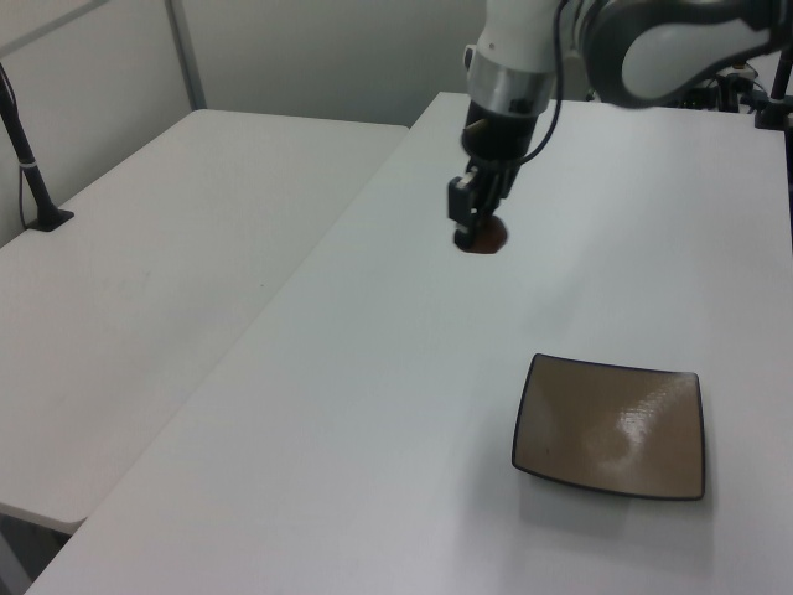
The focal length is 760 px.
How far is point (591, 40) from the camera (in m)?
0.677
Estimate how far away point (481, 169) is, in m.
0.819
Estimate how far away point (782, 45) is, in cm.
67.3
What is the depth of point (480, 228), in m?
0.929
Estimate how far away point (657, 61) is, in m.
0.648
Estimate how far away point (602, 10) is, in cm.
68.1
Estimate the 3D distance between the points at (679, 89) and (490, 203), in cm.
27.8
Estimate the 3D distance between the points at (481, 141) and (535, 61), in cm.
10.4
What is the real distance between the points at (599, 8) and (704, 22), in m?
0.094
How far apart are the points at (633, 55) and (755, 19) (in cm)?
11.0
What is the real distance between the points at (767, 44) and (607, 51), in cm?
14.4
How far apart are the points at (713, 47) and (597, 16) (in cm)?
10.4
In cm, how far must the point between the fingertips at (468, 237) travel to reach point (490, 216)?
3.6
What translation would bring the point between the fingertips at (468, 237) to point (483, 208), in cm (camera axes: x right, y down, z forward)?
1.7, -3.4, -0.7
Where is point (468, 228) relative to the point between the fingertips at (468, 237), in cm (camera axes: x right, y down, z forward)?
-0.4, -0.7, -3.8
